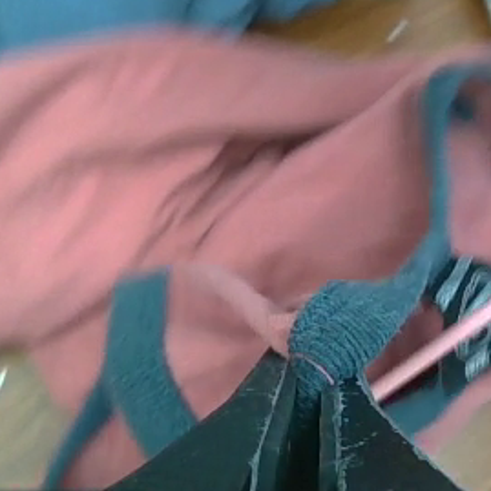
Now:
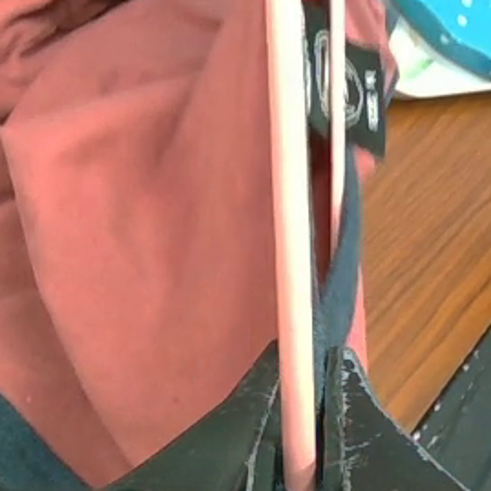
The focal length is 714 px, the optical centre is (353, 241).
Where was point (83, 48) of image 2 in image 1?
[239, 212]
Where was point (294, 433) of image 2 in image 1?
moved
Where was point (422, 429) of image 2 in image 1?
out of view
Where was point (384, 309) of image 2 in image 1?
out of view
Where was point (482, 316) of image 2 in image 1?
out of view
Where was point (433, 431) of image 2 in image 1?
out of view
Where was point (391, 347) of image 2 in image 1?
out of view
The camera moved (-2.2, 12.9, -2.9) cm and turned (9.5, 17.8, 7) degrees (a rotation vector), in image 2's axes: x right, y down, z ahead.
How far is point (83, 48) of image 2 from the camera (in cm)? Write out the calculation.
Match in image 1: (239, 212)
Lens distortion: small
Corrected for the turn = (239, 212) rotated by (-9.5, -17.8, -7) degrees = (-6, 366)
Parallax in y = 366 - 48 = 318 px
Pixels from centre = 366 - 241 = 125 px
Depth = (focal length * move down - pixels from centre * move ahead) / parallax = (714 * 12.9 - 125 * (-2.9)) / 318 = (9210.6 - (-362.5)) / 318 = 9573.1 / 318 = 30.1 cm
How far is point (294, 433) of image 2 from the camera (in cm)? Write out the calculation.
Match in image 1: it moved, so can't triangulate
Estimated depth ~ 9.5 cm
